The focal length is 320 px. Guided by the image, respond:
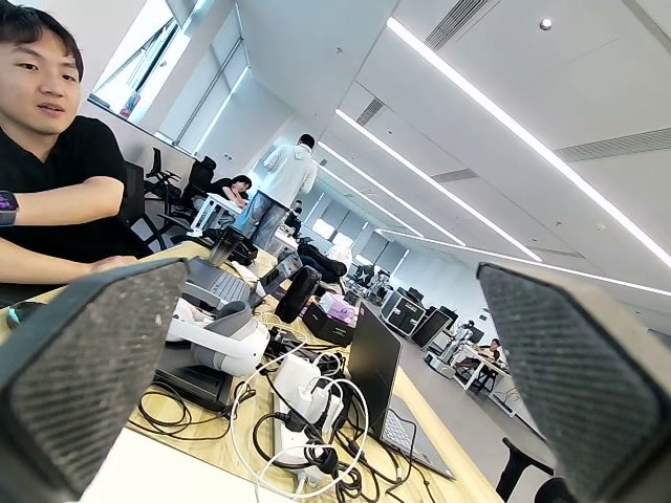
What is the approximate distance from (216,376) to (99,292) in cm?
57.7

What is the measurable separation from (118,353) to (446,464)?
0.980 m

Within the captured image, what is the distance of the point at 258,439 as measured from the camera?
518 millimetres

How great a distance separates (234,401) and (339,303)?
0.739 meters

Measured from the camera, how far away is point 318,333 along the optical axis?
1225 mm

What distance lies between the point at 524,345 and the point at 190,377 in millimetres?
567

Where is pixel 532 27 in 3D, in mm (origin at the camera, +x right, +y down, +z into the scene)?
(1159, -1344, 1840)

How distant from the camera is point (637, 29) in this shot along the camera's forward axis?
1.527 metres

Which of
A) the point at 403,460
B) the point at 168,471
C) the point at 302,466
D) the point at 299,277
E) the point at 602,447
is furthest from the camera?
the point at 299,277

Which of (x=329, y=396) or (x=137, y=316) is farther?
(x=329, y=396)

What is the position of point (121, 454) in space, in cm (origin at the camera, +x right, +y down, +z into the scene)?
(-24.6, 22.7, 36.9)

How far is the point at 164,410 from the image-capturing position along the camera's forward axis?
46.7cm

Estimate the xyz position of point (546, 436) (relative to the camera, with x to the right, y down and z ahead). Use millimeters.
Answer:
(42, 35, 63)

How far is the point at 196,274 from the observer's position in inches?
42.37

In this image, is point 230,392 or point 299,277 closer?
point 230,392

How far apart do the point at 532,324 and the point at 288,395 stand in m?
0.599

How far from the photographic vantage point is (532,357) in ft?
0.219

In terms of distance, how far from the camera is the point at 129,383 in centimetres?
6.5

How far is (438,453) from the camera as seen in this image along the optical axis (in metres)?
0.865

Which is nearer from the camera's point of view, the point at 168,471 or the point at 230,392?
the point at 168,471

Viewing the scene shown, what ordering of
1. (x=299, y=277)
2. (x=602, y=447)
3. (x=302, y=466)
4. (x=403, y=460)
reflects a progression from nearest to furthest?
(x=602, y=447) → (x=302, y=466) → (x=403, y=460) → (x=299, y=277)

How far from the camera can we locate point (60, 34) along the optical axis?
655 millimetres

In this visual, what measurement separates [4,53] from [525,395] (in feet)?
3.224
